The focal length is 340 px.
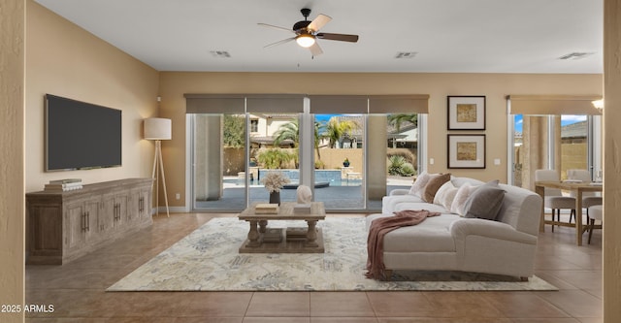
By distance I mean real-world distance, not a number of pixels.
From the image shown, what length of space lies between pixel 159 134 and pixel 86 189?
7.46 feet

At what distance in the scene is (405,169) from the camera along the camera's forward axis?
723cm

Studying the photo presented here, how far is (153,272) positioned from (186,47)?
3.51 meters

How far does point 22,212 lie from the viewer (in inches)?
50.5

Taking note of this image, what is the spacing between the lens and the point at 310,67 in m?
6.52

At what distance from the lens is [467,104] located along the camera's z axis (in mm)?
6867

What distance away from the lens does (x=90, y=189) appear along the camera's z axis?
409 centimetres

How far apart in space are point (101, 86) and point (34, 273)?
2777 mm

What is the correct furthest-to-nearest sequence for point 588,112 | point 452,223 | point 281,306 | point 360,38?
point 588,112 > point 360,38 > point 452,223 > point 281,306

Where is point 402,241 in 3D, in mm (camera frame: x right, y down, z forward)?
(838, 727, 3148)

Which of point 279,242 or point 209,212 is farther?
point 209,212

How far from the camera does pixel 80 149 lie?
4496mm

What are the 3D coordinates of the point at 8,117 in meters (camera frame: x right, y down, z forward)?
(-1.09, -0.16, 1.25)

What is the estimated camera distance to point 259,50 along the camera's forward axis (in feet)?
18.2

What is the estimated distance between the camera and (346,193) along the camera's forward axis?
8.33 meters

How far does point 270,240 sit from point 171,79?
432 cm

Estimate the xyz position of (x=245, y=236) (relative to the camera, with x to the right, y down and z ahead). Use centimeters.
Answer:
(-92, 106, 491)

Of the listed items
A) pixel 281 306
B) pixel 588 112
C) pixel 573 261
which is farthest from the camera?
pixel 588 112

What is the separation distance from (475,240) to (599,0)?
116 inches

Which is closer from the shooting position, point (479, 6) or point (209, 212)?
point (479, 6)

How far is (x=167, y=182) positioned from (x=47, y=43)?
3405mm

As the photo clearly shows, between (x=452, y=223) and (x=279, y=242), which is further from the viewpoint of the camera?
(x=279, y=242)

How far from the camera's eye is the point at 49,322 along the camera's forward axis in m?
2.38
